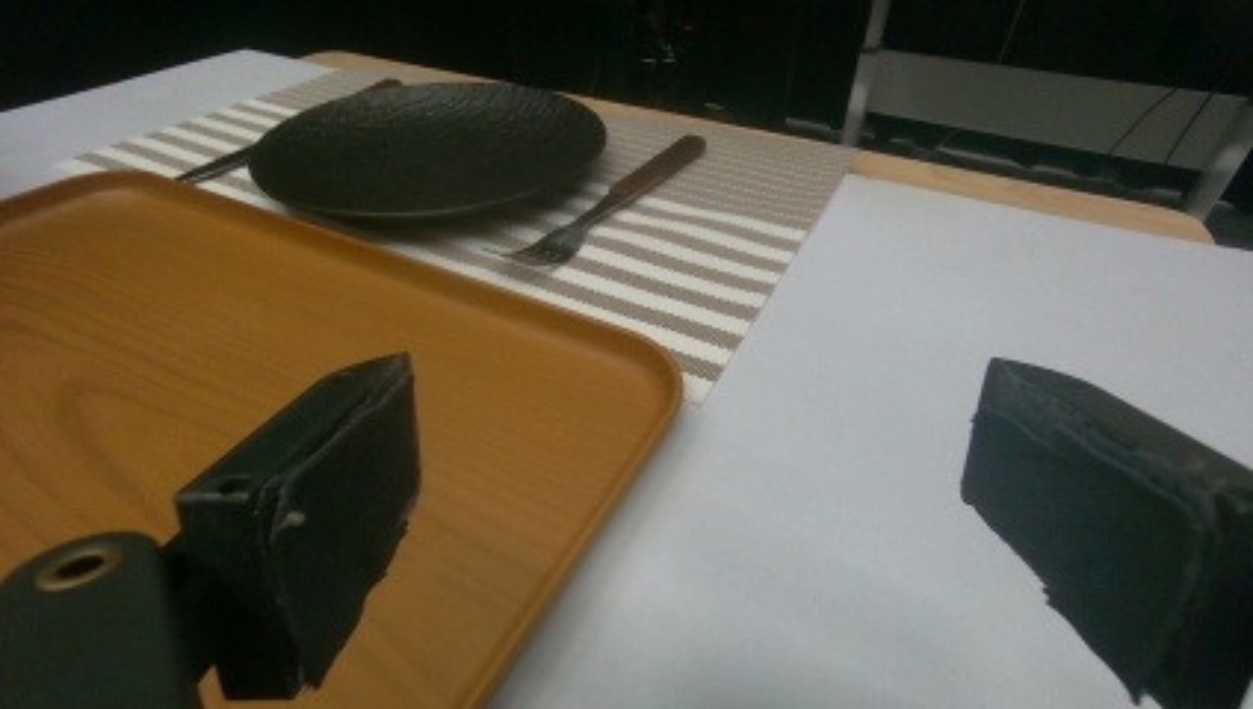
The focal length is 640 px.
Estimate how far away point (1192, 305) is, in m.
0.304
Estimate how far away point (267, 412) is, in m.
0.236
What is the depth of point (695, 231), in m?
0.350
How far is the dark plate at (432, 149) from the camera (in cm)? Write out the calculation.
Actual span ≈ 20.5 cm
Edges: (252, 168), (605, 133)
Span in the image = √((605 - 252)² + (168 - 133)²) = 355 px
Depth = focal length × actual span / span in the image = 640 × 20.5 / 355 = 37.0 cm
